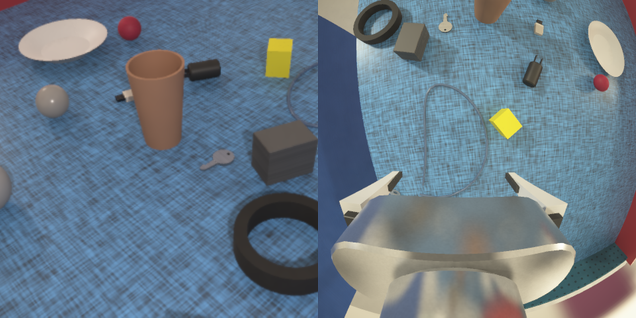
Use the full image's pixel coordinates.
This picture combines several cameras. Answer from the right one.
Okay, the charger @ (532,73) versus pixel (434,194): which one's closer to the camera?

the charger @ (532,73)

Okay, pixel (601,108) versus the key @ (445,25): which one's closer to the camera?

the key @ (445,25)

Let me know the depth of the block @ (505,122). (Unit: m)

0.247 m

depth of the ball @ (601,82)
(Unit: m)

0.250 m

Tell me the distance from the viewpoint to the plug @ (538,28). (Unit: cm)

23.0 cm

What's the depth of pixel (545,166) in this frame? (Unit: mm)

323 mm

